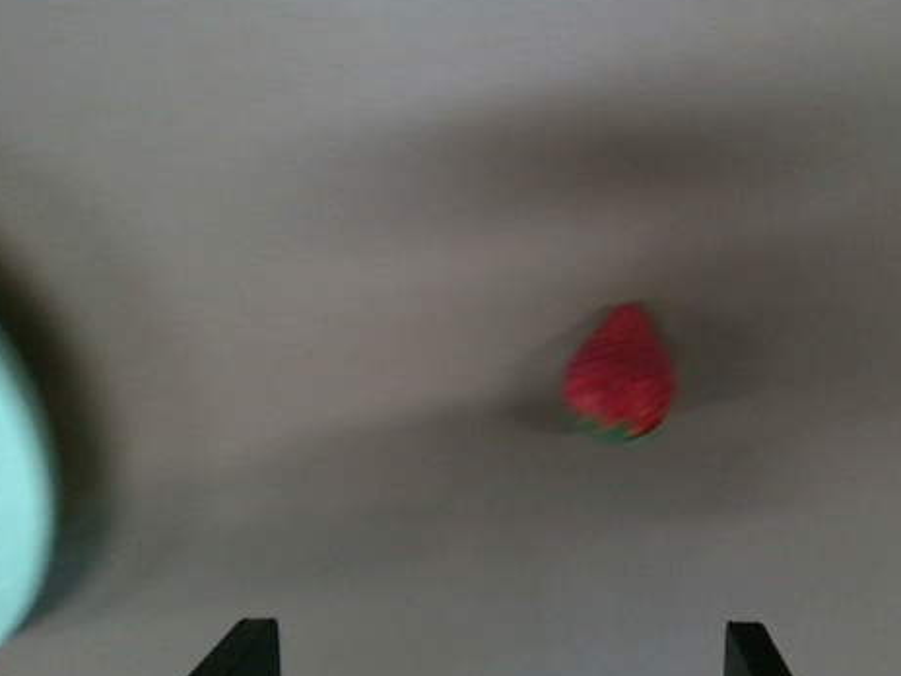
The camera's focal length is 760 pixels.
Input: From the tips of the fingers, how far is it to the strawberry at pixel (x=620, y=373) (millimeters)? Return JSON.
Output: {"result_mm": 79}
